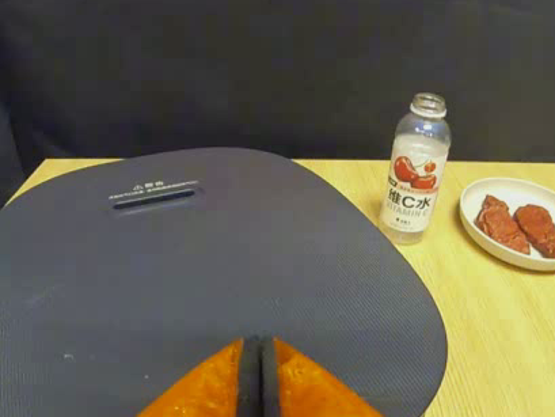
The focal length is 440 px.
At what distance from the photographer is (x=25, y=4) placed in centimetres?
57.9

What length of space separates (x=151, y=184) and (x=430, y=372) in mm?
177

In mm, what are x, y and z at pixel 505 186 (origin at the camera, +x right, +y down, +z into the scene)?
(357, -33, 612)

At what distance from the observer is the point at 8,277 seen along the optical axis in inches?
6.85

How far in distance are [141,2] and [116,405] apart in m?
0.651

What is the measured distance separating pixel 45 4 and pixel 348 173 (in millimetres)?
608

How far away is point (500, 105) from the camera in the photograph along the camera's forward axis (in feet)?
2.271

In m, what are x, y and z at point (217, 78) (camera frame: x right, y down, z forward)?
(-0.096, -0.241, 0.673)

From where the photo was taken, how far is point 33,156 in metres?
0.888

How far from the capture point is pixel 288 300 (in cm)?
17.8

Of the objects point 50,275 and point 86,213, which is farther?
point 86,213

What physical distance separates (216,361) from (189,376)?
0.042 ft

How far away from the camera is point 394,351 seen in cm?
15.9

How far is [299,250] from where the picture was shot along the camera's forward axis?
0.201 meters

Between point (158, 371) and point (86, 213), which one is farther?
point (86, 213)

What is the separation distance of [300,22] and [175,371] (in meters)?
0.608

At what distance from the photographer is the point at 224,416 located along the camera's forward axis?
10.2cm

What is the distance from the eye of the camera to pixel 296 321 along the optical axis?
170mm

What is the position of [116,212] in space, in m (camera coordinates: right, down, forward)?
(-0.083, 0.003, 0.214)

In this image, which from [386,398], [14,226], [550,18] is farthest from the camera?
[550,18]

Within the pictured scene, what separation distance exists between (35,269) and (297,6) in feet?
1.896

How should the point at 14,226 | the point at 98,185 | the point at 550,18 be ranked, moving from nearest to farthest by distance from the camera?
the point at 14,226 < the point at 98,185 < the point at 550,18

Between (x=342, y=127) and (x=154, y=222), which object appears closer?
(x=154, y=222)
